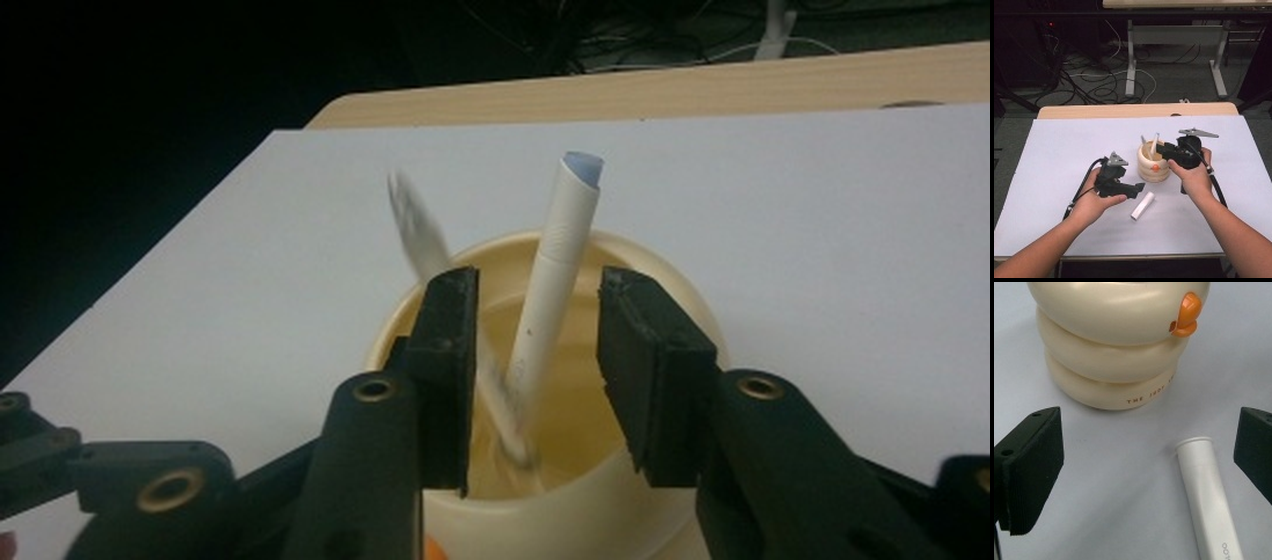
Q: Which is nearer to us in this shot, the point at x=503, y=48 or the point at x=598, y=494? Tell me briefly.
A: The point at x=598, y=494, I think.
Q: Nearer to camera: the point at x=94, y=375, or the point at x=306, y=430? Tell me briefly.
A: The nearer one is the point at x=306, y=430.
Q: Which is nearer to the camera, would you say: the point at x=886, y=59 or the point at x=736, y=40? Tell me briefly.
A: Closer: the point at x=886, y=59
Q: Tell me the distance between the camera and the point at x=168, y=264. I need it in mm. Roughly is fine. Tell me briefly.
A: Roughly 433 millimeters from the viewpoint.
